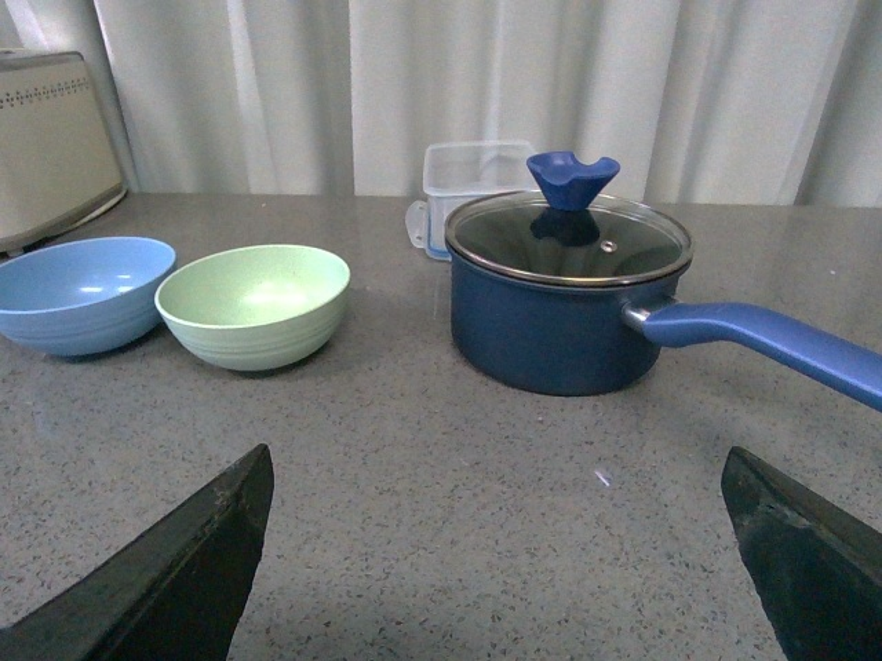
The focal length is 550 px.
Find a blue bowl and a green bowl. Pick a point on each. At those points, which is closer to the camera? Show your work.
Blue bowl: pixel (65, 317), depth: about 36.0 cm
Green bowl: pixel (252, 309), depth: about 44.0 cm
Compare the depths: 36.0 < 44.0
Answer: blue bowl
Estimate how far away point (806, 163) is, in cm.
71.5
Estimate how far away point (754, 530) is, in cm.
9.1
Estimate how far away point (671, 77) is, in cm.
66.6
